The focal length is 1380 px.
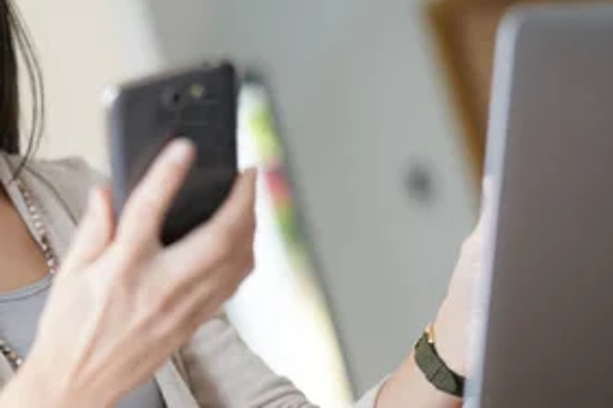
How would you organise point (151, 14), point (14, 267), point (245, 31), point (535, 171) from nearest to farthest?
point (535, 171) → point (14, 267) → point (151, 14) → point (245, 31)

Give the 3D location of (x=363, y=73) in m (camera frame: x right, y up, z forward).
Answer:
(0.22, 0.52, 5.56)

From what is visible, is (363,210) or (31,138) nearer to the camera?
(31,138)

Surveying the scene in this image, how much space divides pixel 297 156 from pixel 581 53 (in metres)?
5.04

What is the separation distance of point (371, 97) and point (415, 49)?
268 millimetres

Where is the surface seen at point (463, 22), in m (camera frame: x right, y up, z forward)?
(0.59, 0.69, 5.36)

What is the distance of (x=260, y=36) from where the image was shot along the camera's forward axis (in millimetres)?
5591

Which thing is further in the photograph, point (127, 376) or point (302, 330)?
point (302, 330)

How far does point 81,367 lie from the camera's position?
818 mm

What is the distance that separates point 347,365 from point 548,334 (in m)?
4.81

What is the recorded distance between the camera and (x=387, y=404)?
120cm

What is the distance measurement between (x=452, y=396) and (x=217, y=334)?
1.29 ft

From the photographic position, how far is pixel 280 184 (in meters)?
5.76

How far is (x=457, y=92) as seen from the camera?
5.31 meters

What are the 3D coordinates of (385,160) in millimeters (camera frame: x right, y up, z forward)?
(308, 172, 5526)

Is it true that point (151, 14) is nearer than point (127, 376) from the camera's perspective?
No

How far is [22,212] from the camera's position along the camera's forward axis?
145 centimetres

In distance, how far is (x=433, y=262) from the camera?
5.42 meters

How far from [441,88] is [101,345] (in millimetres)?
4638

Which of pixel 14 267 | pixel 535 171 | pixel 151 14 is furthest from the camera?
pixel 151 14

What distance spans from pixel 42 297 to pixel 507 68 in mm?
729

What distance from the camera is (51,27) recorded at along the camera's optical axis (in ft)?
13.9

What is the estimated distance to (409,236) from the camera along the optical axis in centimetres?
550
